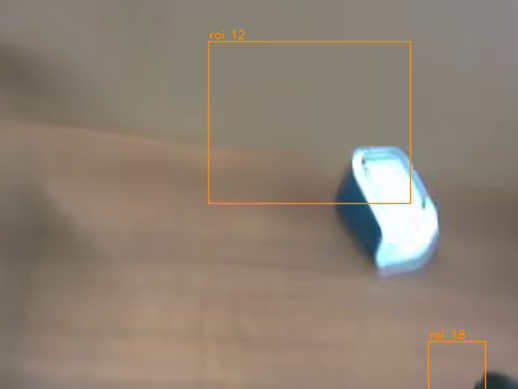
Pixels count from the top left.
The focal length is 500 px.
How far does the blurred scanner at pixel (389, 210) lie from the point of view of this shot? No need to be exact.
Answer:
The depth is 0.57 m.
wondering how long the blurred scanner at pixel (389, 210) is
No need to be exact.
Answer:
It measures roughly 0.17 m.
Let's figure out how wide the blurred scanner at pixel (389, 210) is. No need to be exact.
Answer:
Roughly 0.11 m.
